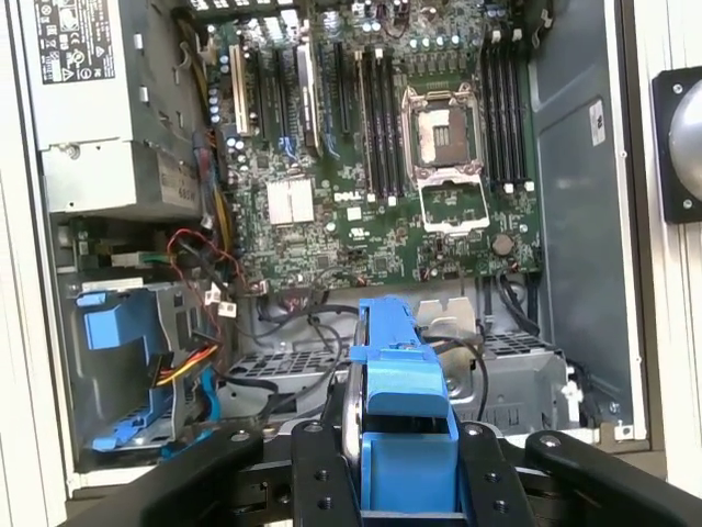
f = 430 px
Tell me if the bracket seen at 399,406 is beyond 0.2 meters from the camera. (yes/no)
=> no
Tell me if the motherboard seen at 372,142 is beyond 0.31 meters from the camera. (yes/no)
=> yes
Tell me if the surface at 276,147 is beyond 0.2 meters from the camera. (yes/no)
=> yes
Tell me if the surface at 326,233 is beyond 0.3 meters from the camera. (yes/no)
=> yes
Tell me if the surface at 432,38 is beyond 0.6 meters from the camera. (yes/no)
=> no
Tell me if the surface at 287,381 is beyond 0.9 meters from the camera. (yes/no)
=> no
